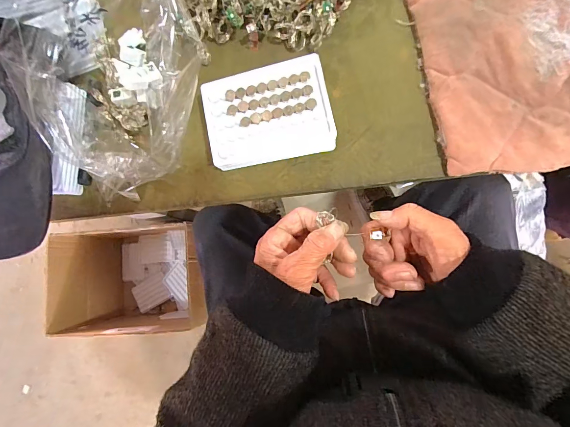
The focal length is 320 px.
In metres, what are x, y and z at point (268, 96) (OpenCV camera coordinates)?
(-0.017, -0.121, 0.333)

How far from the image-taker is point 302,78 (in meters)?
0.332

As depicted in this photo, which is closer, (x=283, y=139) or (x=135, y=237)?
(x=283, y=139)

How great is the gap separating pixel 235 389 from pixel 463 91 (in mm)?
348

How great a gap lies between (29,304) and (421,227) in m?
1.568

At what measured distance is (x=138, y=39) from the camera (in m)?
0.389

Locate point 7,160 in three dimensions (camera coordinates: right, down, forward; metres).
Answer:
(-0.302, -0.058, 0.350)

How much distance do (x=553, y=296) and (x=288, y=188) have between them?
243mm

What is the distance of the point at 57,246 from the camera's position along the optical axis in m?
0.886

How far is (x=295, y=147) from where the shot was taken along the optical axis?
0.342 meters

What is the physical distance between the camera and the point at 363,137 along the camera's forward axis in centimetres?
34.6

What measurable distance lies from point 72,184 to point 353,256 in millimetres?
333

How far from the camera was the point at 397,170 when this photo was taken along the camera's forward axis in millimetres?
336

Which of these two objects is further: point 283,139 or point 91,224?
point 91,224

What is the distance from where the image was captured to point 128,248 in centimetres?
112.0

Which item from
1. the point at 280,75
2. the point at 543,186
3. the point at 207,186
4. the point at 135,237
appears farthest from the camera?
the point at 135,237

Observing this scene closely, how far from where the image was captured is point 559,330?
0.226 m

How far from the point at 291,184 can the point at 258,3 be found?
0.207 m

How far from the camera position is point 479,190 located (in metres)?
0.508

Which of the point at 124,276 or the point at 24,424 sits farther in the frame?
the point at 24,424

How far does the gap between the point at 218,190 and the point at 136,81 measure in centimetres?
14.0

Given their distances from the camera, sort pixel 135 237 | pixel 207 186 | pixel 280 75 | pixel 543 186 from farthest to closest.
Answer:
pixel 135 237, pixel 543 186, pixel 207 186, pixel 280 75

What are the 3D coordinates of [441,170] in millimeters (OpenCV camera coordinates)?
(162, -45, 333)
